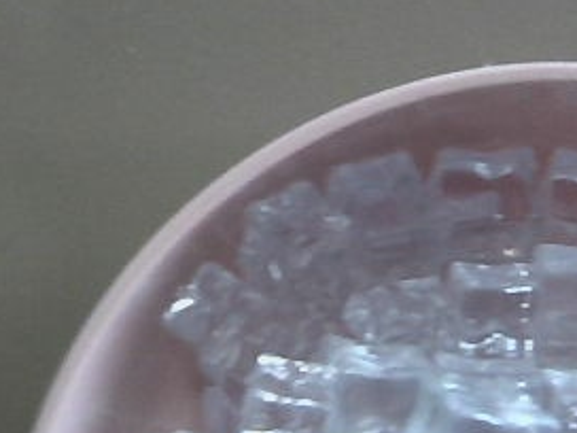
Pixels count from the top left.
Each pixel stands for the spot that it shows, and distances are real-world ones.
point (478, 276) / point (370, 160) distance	4.0 centimeters
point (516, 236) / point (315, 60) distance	7.8 centimeters
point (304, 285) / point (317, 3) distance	8.8 centimeters
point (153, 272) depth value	18.6 centimeters
